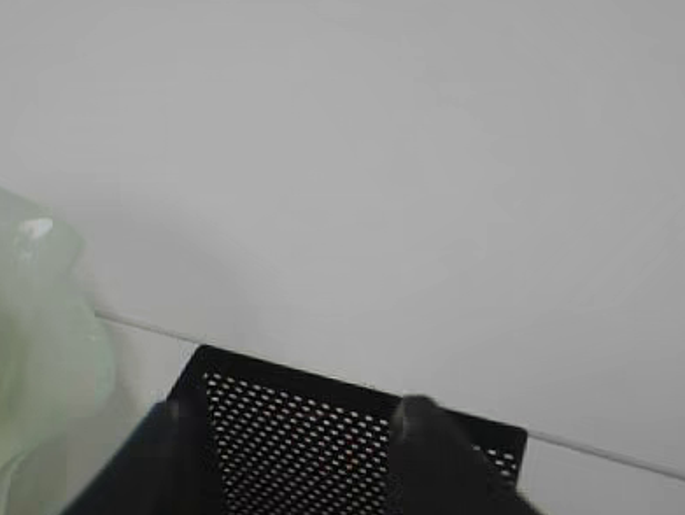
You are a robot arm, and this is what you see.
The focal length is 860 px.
Relative to the camera, the pale green plate at pixel (28,365) sits at a depth of 308 millimeters.
Along the camera's viewing axis, pixel (456,237) is 371 millimeters out.
From the lens, pixel (155,307) is about 348 millimeters away.
